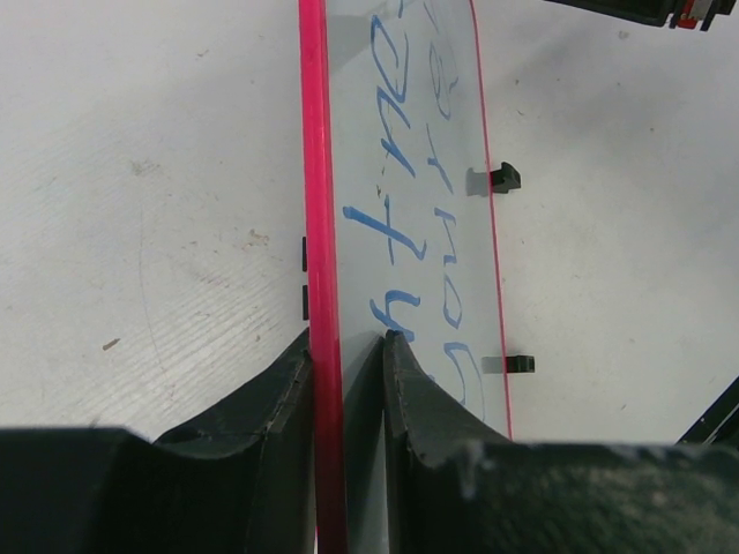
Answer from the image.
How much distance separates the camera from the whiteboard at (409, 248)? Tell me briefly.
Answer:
That's 0.179 m.
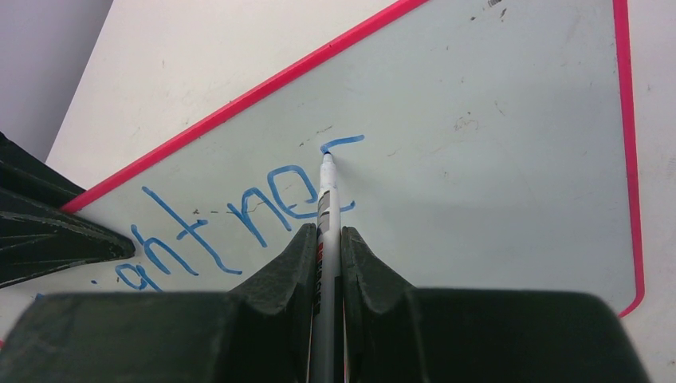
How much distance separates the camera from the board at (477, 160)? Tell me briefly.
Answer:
That's 0.186 m.
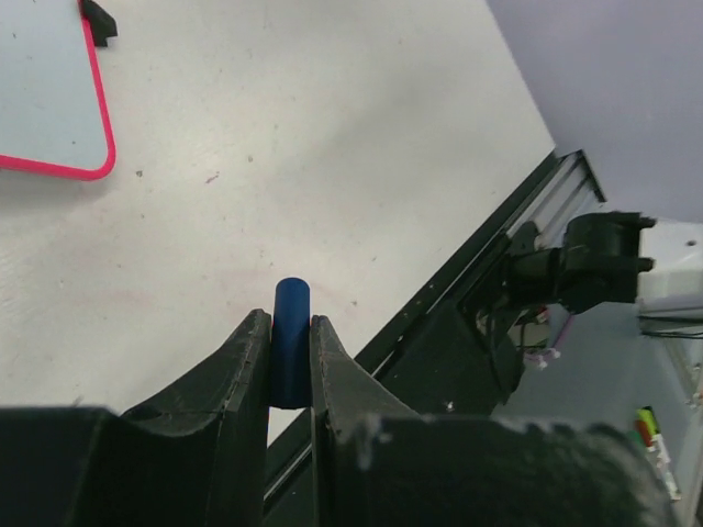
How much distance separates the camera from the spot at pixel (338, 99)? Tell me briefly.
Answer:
That's 0.467 m.
